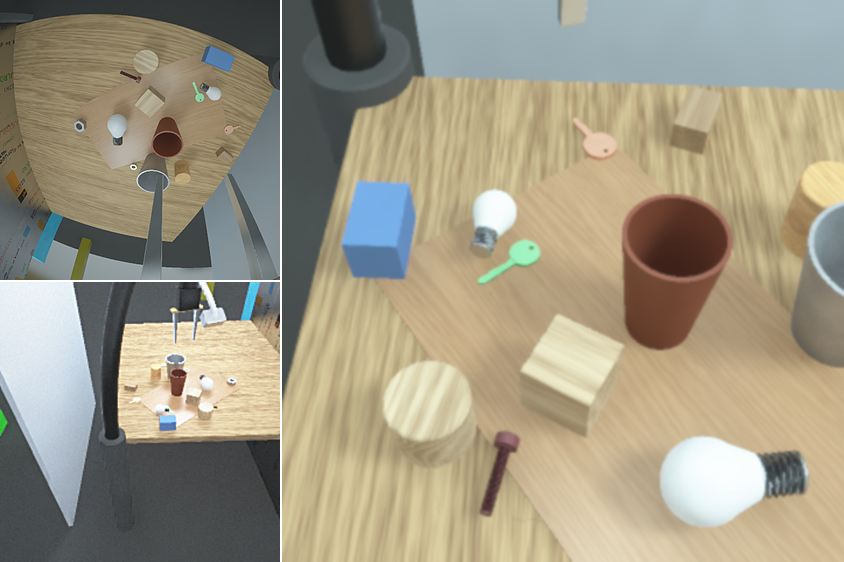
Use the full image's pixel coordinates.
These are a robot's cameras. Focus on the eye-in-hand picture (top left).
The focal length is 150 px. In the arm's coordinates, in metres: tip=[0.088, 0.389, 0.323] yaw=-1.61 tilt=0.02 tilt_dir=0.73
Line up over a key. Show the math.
Key: at (198, 94)
Where the gripper would land: (177, 98)
Offset right in the picture ≈ 0.048 m
Offset up in the picture ≈ 0.012 m
Picture right, in the arm's axes = (cos(yaw), sin(yaw)) = (cos(-1.61), sin(-1.61)) = (-0.039, -0.999)
Picture up, in the arm's axes = (-sin(yaw), cos(yaw)) = (0.999, -0.039)
Move = offset right · picture right + offset up · picture up = 0.048 · (-0.039, -0.999) + 0.012 · (0.999, -0.039) = (0.010, -0.048) m
Goal = tip + move = (0.088, 0.389) + (0.010, -0.048) = (0.098, 0.341) m
Length of the move = √(0.010² + (-0.048)²) = 0.049 m
Already lined up (within 0.02 m)? 0.049 ≥ 0.02, so no
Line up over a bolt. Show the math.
Bolt: at (131, 76)
Where the gripper would land: (177, 98)
Offset right in the picture ≈ -0.104 m
Offset up in the picture ≈ 0.057 m
Picture right, in the arm's axes = (cos(yaw), sin(yaw)) = (cos(-1.61), sin(-1.61)) = (-0.039, -0.999)
Picture up, in the arm's axes = (-sin(yaw), cos(yaw)) = (0.999, -0.039)
Move = offset right · picture right + offset up · picture up = -0.104 · (-0.039, -0.999) + 0.057 · (0.999, -0.039) = (0.061, 0.102) m
Goal = tip + move = (0.088, 0.389) + (0.061, 0.102) = (0.149, 0.491) m
Length of the move = √(0.061² + 0.102²) = 0.119 m
Already lined up (within 0.02 m)? 0.119 ≥ 0.02, so no
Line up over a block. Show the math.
Block: at (150, 101)
Where the gripper would land: (177, 98)
Offset right in the picture ≈ -0.060 m
Offset up in the picture ≈ 0.006 m
Picture right, in the arm's axes = (cos(yaw), sin(yaw)) = (cos(-1.61), sin(-1.61)) = (-0.039, -0.999)
Picture up, in the arm's axes = (-sin(yaw), cos(yaw)) = (0.999, -0.039)
Move = offset right · picture right + offset up · picture up = -0.060 · (-0.039, -0.999) + 0.006 · (0.999, -0.039) = (0.008, 0.060) m
Goal = tip + move = (0.088, 0.389) + (0.008, 0.060) = (0.096, 0.449) m
Length of the move = √(0.008² + 0.060²) = 0.061 m
Already lined up (within 0.02 m)? 0.061 ≥ 0.02, so no
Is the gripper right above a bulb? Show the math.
Bulb: at (211, 91)
Where the gripper would land: (177, 98)
Offset right in the picture ≈ 0.072 m
Offset up in the picture ≈ 0.027 m
Picture right, in the arm's axes = (cos(yaw), sin(yaw)) = (cos(-1.61), sin(-1.61)) = (-0.039, -0.999)
Picture up, in the arm's axes = (-sin(yaw), cos(yaw)) = (0.999, -0.039)
Move = offset right · picture right + offset up · picture up = 0.072 · (-0.039, -0.999) + 0.027 · (0.999, -0.039) = (0.024, -0.073) m
Goal = tip + move = (0.088, 0.389) + (0.024, -0.073) = (0.112, 0.316) m
Length of the move = √(0.024² + (-0.073)²) = 0.077 m
Lined up (within 0.02 m)? 0.077 ≥ 0.02, so no
